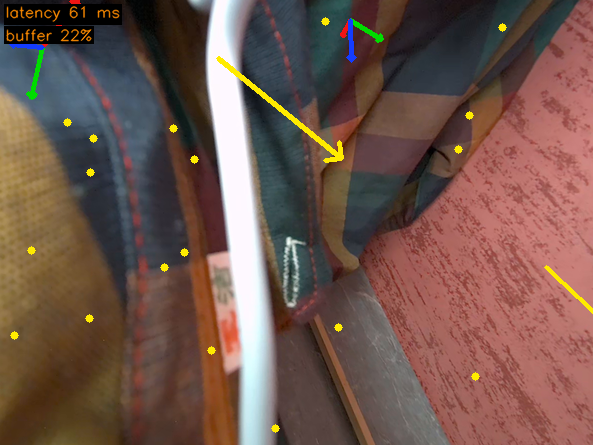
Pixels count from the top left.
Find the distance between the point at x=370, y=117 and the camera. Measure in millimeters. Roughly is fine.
437
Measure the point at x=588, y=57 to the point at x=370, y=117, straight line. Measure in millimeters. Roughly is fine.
231
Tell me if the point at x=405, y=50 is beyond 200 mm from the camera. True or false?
True.
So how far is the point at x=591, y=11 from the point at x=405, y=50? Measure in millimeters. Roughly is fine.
207
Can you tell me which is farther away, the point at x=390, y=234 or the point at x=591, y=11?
point at x=390, y=234
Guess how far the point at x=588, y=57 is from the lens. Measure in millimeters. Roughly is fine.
419
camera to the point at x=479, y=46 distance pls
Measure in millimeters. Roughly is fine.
381
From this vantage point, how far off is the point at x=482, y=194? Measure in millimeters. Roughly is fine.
502
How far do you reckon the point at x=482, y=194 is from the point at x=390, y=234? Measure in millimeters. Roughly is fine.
159
